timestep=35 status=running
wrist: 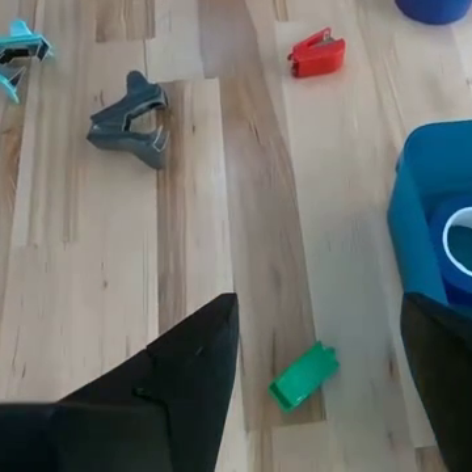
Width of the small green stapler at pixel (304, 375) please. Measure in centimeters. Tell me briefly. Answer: 1.9 centimeters
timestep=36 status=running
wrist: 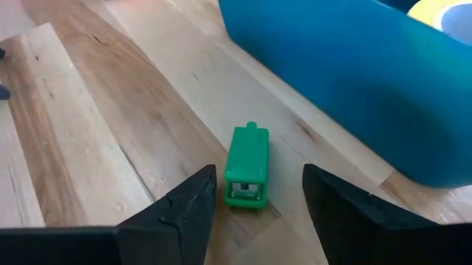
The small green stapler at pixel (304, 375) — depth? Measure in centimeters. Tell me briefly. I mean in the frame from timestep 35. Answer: Maybe 22.1 centimeters.
